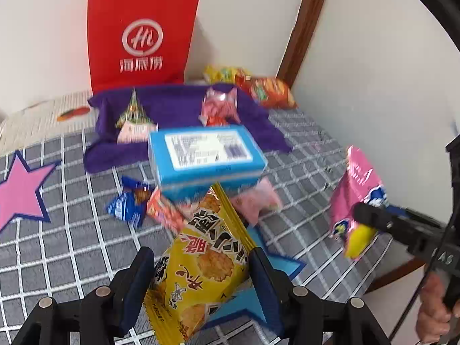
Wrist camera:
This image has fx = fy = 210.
<question>What's the camera depth reading for the blue packet @ x=123, y=207?
[1] 0.06 meters
[2] 0.24 meters
[3] 0.12 meters
[4] 0.51 meters</question>
<answer>2</answer>
<question>width of the blue packet @ x=123, y=207?
[1] 0.08 meters
[2] 0.03 meters
[3] 0.05 meters</question>
<answer>2</answer>
<question>Looking at this photo, what's the depth of the purple cloth?
[1] 0.42 meters
[2] 0.85 meters</question>
<answer>1</answer>
